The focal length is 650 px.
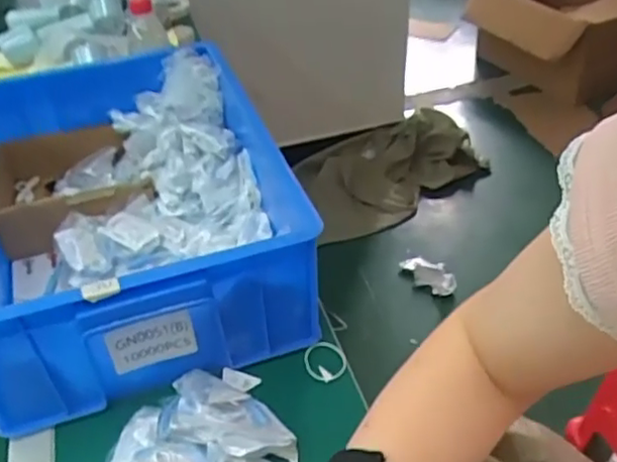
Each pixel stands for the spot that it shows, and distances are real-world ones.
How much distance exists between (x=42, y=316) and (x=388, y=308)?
1249mm

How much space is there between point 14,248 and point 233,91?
32.3 centimetres

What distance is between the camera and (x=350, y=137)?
2.215 meters

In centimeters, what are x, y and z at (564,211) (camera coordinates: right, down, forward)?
(10.8, -0.8, 27.3)

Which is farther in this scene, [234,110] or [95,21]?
[95,21]

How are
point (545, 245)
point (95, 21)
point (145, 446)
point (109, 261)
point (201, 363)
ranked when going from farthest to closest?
point (95, 21), point (109, 261), point (201, 363), point (145, 446), point (545, 245)

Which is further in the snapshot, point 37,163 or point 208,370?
point 37,163

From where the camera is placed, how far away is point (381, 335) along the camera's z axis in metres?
1.639

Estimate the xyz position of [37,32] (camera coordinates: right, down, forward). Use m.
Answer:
(-0.440, -0.323, 1.079)

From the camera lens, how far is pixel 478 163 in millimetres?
2170

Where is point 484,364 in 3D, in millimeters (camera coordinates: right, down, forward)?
(96, 73, 354)

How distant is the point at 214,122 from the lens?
831 millimetres

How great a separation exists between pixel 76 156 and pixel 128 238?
24.9 cm

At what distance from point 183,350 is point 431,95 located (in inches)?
92.71

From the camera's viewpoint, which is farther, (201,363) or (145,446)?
(201,363)

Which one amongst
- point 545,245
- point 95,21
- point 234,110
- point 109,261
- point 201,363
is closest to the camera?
point 545,245

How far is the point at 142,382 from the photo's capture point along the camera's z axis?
0.649 m

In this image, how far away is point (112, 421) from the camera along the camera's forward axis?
2.114 feet

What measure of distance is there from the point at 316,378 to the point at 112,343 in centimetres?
20.4

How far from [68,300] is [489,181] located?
1.804m

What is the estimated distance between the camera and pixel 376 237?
1924 millimetres

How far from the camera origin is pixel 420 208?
203.2 cm

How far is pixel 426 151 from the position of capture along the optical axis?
7.053 ft
